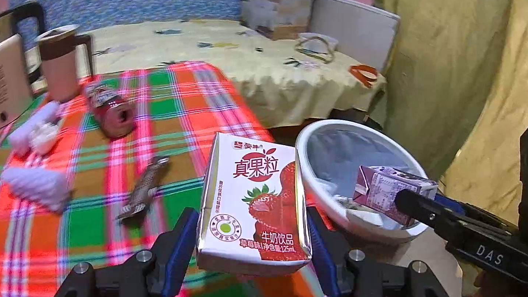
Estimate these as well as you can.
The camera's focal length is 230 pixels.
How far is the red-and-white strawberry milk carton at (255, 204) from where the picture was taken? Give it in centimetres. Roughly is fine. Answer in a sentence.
The estimated depth of the red-and-white strawberry milk carton at (255, 204) from the camera is 10 centimetres.
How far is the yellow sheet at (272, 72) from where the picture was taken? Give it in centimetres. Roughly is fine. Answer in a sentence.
The estimated depth of the yellow sheet at (272, 72) from the camera is 72 centimetres.
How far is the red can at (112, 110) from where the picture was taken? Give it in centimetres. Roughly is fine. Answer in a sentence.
The estimated depth of the red can at (112, 110) from the camera is 24 centimetres.
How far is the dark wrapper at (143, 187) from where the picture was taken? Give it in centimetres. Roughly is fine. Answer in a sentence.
The estimated depth of the dark wrapper at (143, 187) from the camera is 20 centimetres.
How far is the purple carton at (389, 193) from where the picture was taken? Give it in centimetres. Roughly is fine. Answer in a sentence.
The estimated depth of the purple carton at (389, 193) from the camera is 16 centimetres.
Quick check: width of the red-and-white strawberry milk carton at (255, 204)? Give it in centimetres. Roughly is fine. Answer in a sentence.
The red-and-white strawberry milk carton at (255, 204) is roughly 5 centimetres across.
